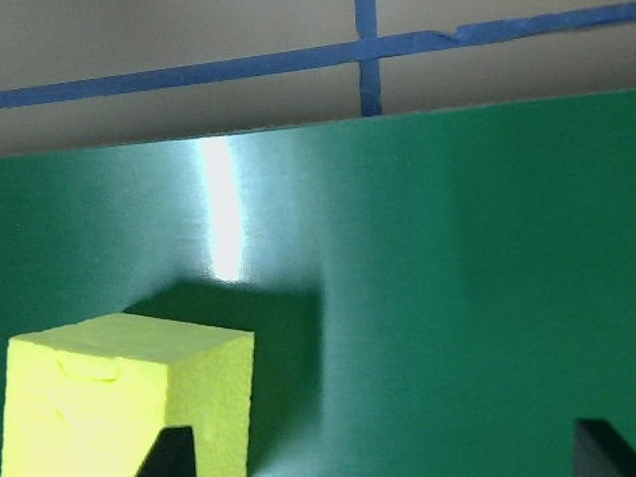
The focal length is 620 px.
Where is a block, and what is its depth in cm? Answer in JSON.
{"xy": [124, 420], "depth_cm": 19.7}
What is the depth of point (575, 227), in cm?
20.4
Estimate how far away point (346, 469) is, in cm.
23.1
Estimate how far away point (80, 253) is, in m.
0.262
